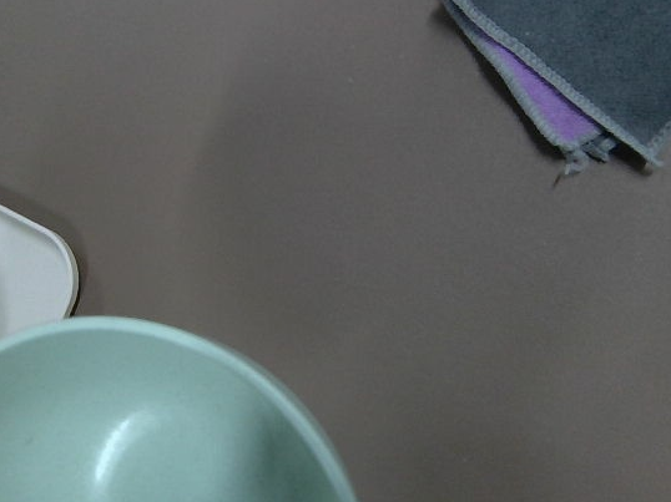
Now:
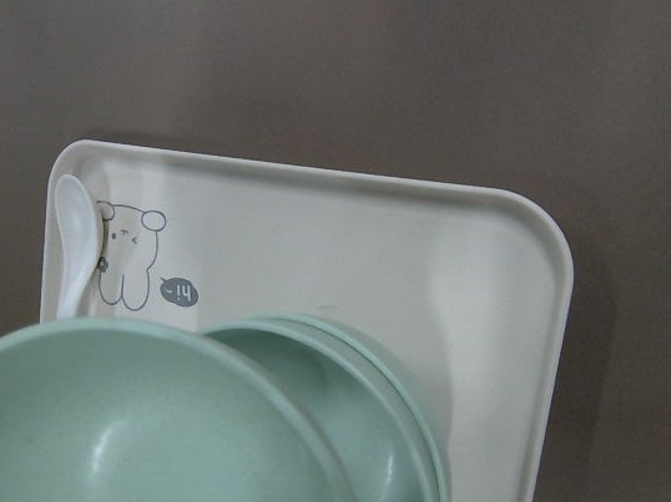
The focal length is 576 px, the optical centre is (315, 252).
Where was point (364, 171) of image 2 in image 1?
out of view
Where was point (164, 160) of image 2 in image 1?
out of view
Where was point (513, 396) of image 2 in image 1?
hidden
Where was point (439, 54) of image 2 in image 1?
[51, 127]
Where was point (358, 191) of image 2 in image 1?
out of view
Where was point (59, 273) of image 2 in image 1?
out of view
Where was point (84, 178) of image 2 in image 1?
out of view
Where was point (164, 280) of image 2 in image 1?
out of view
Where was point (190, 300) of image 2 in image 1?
out of view
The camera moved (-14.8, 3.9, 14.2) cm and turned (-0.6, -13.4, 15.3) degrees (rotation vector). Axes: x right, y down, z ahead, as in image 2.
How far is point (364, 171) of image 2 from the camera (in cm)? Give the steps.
In image 1: out of view, so can't triangulate
Estimated depth ≈ 27.2 cm
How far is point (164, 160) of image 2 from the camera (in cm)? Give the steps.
In image 1: out of view, so can't triangulate
Estimated depth ≈ 32.6 cm
